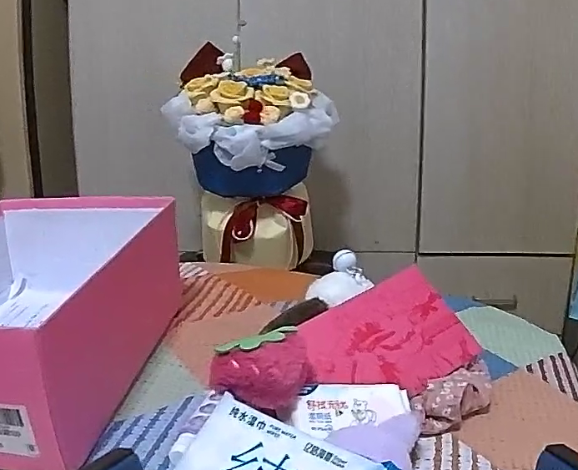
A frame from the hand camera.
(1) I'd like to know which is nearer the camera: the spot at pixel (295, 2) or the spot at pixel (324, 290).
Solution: the spot at pixel (324, 290)
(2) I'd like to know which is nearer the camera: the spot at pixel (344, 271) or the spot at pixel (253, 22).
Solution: the spot at pixel (344, 271)
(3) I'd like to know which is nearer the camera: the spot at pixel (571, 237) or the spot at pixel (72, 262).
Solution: the spot at pixel (72, 262)
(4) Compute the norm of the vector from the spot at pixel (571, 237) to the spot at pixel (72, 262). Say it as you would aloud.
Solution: one thousand fourteen millimetres
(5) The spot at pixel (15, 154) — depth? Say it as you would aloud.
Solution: one thousand three hundred fifty-four millimetres
